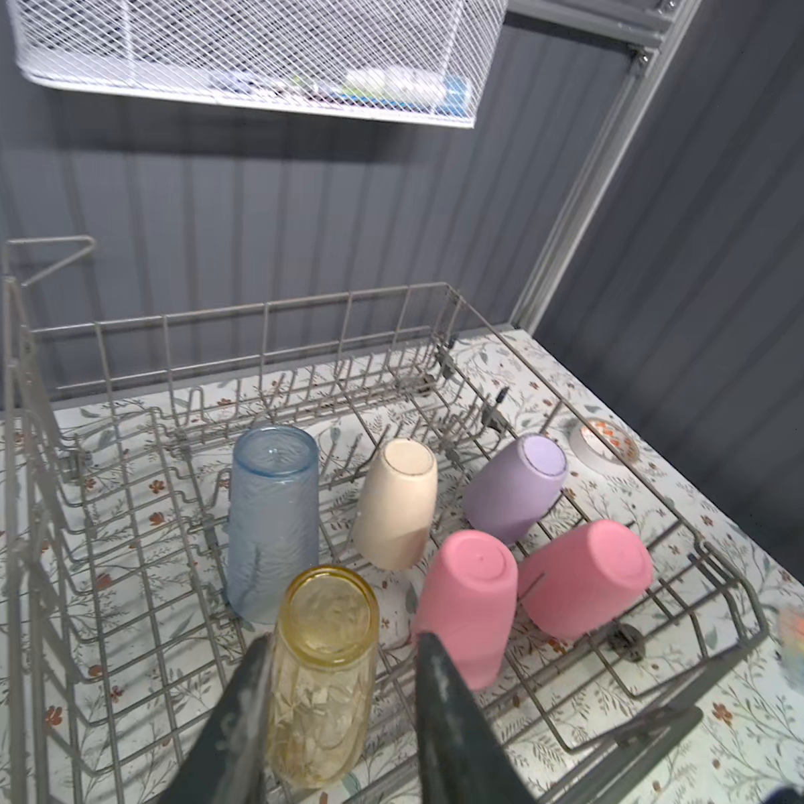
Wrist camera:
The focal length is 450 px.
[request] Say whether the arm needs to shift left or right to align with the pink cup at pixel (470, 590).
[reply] right
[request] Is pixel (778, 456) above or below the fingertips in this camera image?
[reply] above
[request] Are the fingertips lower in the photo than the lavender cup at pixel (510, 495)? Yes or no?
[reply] yes
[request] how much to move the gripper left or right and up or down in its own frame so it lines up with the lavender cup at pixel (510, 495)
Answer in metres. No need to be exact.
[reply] right by 0.17 m; down by 0.19 m
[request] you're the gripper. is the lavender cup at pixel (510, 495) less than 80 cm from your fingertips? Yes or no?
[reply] yes
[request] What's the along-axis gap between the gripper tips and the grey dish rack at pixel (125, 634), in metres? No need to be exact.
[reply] approximately 0.21 m
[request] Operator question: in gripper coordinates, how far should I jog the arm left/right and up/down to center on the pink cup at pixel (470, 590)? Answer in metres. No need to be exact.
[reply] right by 0.10 m; down by 0.18 m
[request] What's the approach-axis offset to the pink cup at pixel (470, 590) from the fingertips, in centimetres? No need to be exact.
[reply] approximately 18 cm
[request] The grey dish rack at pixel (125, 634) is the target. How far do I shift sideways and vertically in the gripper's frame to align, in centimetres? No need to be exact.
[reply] left by 19 cm; down by 26 cm
